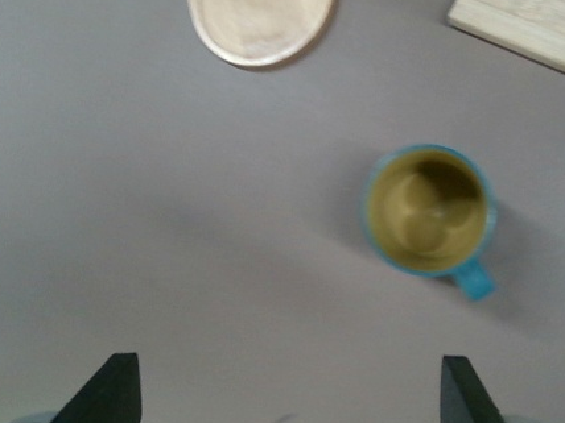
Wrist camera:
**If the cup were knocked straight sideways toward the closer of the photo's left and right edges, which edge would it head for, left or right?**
Right.

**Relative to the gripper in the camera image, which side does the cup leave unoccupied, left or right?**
Left.

